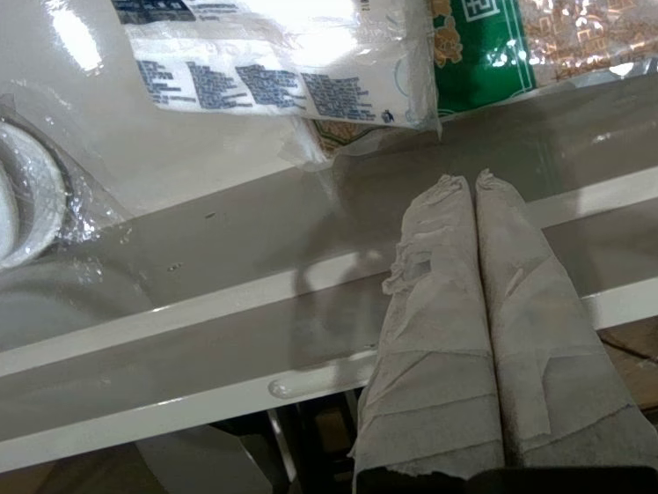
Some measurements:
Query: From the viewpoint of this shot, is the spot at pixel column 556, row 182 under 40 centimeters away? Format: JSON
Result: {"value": true}
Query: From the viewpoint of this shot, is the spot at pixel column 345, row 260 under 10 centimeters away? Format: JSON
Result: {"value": false}
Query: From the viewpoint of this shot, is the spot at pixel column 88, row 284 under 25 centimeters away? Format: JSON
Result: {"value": false}
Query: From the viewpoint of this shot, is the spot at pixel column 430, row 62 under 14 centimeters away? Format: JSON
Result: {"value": false}
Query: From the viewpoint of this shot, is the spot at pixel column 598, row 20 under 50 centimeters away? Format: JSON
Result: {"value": true}
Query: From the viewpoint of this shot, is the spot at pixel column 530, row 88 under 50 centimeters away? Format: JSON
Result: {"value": true}
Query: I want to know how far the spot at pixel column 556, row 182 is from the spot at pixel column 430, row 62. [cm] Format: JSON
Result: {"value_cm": 8.9}
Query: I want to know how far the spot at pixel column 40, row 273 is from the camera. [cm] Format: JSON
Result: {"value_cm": 46.2}
